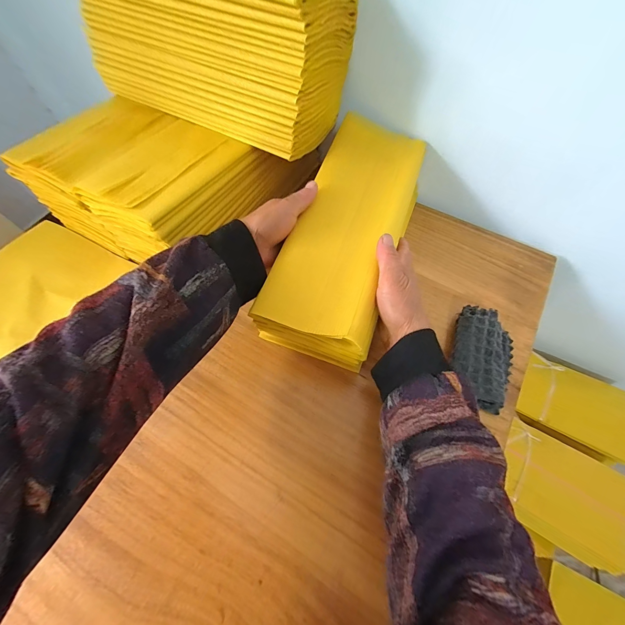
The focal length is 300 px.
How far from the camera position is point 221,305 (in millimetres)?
269

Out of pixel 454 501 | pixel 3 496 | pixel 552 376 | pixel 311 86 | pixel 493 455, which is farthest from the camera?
pixel 552 376

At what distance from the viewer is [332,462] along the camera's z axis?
31.6cm

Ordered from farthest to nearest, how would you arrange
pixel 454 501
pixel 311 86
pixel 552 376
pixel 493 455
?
pixel 552 376, pixel 311 86, pixel 493 455, pixel 454 501

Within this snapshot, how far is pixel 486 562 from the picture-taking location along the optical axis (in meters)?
0.184

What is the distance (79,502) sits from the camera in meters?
0.199

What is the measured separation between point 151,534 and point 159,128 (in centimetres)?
46.3

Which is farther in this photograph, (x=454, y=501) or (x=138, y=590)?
(x=138, y=590)

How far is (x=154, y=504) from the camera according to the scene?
11.73 inches

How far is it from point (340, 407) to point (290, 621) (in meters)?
0.188

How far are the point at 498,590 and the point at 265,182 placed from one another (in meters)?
0.453

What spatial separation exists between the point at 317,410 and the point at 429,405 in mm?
143

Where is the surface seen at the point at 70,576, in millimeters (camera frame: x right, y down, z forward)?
(-221, 241, 271)

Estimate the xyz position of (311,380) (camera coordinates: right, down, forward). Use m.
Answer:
(-0.001, 0.082, 0.357)

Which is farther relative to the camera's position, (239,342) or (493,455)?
(239,342)

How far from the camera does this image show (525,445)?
0.479 m

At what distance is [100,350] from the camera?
7.86 inches

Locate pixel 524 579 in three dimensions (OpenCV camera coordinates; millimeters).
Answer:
(131, 165, 184)

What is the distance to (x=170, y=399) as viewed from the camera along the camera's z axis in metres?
0.346

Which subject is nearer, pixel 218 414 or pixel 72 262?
pixel 218 414

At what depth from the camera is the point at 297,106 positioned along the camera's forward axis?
0.324 meters

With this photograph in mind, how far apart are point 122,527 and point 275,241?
1.056 ft

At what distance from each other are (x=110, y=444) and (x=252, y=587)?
189mm
